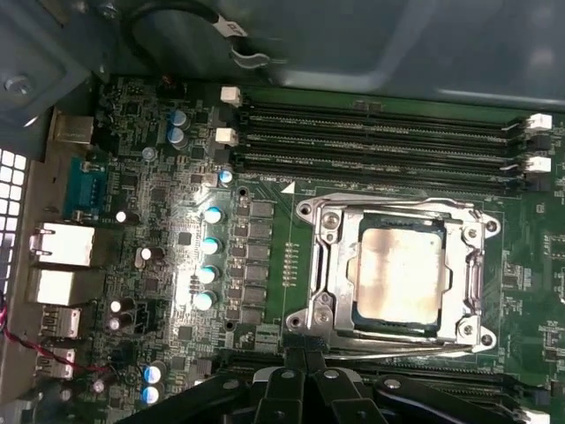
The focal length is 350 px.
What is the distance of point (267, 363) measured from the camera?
0.168 meters

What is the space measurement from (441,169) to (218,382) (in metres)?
0.145

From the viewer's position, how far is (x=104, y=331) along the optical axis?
0.170 metres

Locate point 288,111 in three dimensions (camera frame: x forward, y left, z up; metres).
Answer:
(0.181, -0.003, 0.054)

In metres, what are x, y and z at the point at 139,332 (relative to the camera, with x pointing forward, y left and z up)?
(0.164, 0.067, -0.055)

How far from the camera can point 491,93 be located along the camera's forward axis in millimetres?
175

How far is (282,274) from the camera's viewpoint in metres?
0.176

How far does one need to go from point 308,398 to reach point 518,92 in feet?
0.568

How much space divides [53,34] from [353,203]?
0.454ft

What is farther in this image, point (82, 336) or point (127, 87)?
point (127, 87)

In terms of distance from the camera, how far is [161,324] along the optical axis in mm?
174

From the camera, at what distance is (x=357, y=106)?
182 millimetres

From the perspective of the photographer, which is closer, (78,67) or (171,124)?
(78,67)

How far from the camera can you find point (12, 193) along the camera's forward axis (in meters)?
0.137

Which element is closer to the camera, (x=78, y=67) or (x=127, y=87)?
(x=78, y=67)

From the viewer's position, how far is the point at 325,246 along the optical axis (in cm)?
17.2

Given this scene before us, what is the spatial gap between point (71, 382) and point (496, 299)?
211mm
